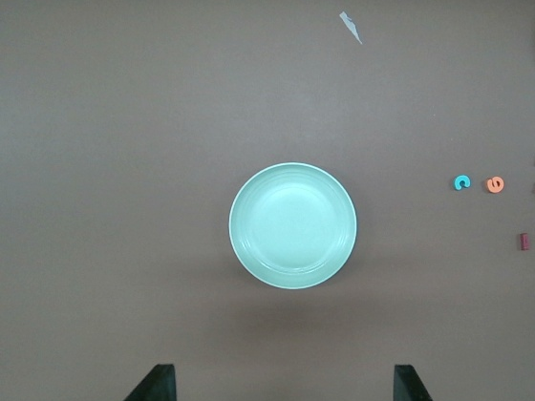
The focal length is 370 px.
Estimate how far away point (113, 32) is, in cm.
54.9
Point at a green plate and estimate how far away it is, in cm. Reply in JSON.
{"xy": [291, 225], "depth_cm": 59.1}
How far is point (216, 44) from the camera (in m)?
0.554
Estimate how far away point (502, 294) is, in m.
0.620
